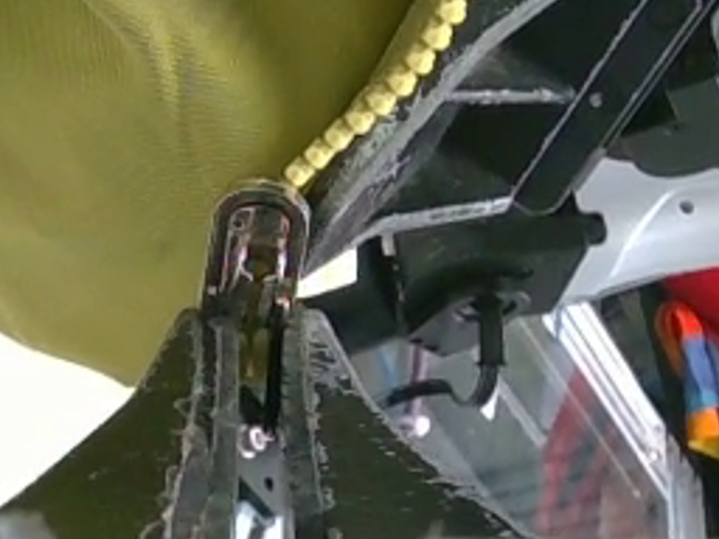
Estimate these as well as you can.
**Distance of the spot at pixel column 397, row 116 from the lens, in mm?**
141 mm, roughly.

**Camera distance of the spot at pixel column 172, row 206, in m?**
Around 0.150 m.

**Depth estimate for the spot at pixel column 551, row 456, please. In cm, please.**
77.3 cm from the camera.

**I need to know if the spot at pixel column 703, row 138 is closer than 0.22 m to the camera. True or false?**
false

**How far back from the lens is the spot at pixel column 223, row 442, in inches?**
Depth: 4.3 in.

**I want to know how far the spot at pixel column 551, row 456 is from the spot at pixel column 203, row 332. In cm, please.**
It comes to 67.2 cm.

